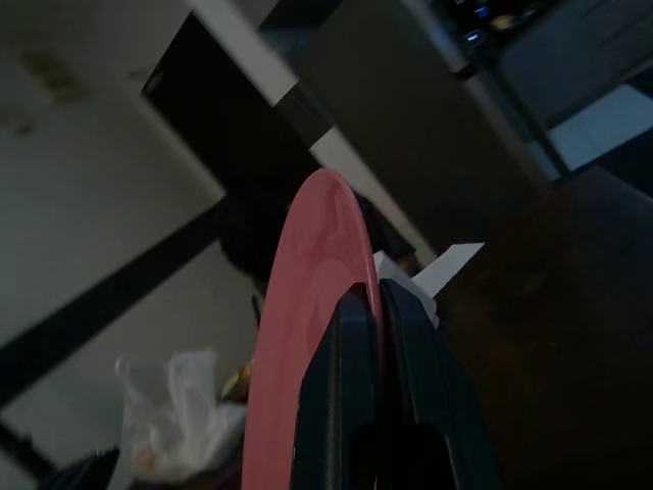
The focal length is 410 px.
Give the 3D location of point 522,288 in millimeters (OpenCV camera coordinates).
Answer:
(228, 60, 478)

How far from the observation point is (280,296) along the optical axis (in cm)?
22.6

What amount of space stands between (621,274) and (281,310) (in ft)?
1.10

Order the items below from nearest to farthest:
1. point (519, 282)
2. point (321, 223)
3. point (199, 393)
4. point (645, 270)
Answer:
point (321, 223) → point (645, 270) → point (519, 282) → point (199, 393)

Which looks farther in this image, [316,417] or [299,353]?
[299,353]

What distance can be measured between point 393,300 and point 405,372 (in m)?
0.02

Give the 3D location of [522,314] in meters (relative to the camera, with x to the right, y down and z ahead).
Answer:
(0.209, 0.083, 0.439)

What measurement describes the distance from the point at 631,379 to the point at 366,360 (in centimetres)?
31.1

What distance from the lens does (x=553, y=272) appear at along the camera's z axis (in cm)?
46.1

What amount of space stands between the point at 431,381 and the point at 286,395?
6.14 inches

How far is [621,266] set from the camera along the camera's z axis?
388mm

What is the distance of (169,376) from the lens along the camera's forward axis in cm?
75.5

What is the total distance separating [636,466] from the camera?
0.24 metres

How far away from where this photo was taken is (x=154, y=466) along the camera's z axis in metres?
0.69

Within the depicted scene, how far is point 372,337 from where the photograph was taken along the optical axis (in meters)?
0.08

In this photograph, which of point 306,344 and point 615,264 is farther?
point 615,264

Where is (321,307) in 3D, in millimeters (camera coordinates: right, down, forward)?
(-2, 32, 185)

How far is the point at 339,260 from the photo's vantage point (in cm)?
17.3

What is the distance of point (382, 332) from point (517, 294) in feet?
1.46

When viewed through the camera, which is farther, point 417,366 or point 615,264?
point 615,264

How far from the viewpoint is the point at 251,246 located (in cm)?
92.4

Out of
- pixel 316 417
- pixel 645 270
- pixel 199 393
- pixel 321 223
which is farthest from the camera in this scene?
pixel 199 393
